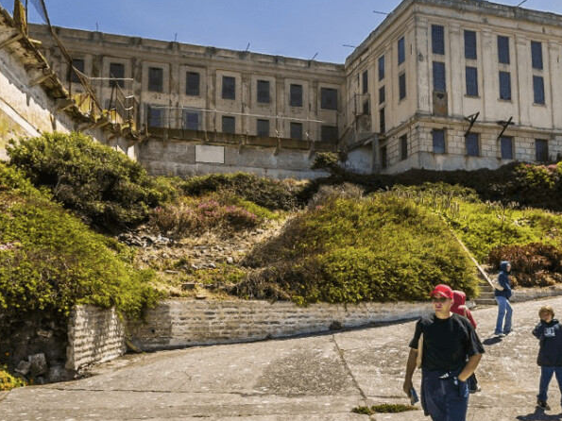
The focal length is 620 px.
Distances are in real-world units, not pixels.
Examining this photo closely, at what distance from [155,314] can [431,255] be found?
6.43 m

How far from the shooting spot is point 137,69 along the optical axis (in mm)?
40044

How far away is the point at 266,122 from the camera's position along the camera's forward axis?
41408 millimetres

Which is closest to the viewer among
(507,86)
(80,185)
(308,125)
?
(80,185)

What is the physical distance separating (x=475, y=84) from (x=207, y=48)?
17.4m

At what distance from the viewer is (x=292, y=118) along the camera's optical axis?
41.6 metres

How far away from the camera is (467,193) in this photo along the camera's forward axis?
2686cm

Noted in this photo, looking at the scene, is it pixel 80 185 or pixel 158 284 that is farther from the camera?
pixel 80 185

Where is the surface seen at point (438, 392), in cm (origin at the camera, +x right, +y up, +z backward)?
(130, -148, -505)

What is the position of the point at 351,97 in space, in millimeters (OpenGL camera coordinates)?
(4851, 7652, -41492)

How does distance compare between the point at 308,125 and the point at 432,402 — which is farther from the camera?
the point at 308,125

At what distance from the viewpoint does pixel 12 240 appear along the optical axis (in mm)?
10993

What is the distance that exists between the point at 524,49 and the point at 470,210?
18.2 metres

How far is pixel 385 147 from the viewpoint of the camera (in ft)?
121

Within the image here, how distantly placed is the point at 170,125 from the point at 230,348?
30.4 meters

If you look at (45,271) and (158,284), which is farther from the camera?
(158,284)

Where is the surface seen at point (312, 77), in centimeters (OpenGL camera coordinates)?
(221, 914, -4236)

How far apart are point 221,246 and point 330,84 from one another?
2868cm

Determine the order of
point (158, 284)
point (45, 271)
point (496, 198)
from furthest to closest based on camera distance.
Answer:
1. point (496, 198)
2. point (158, 284)
3. point (45, 271)

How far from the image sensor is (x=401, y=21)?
3508 centimetres

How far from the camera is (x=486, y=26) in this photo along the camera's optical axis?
35.2 meters

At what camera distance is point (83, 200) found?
16.0 meters

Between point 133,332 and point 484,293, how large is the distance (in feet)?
25.9
